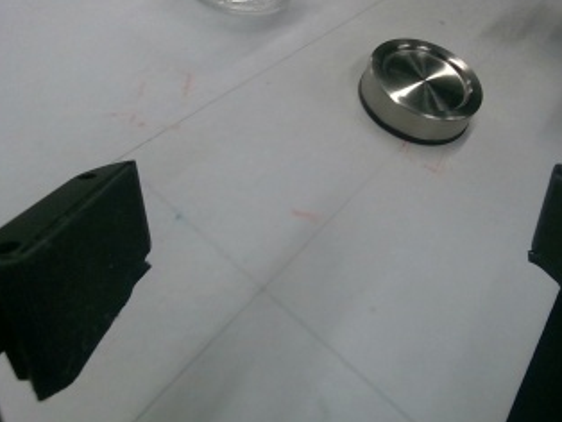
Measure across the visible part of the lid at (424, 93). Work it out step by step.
True span: about 6.7 cm
Endpoints: (367, 65), (471, 117)
Span in the image = sqrt((471 - 367)^2 + (117 - 65)^2) = 116 px
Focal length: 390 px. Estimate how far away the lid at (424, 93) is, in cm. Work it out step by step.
Distance = focal length * true span / span in the image = 390 * 6.7 / 116 = 22.5 cm
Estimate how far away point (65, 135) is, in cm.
18.1
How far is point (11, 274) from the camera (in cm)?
5.5
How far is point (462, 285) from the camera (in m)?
0.183
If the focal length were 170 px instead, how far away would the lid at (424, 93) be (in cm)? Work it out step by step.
Distance = focal length * true span / span in the image = 170 * 6.7 / 116 = 9.8 cm
